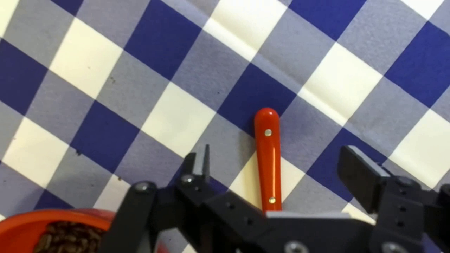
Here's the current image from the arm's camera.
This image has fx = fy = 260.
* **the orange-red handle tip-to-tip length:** 8 cm.
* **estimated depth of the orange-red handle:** 18 cm.
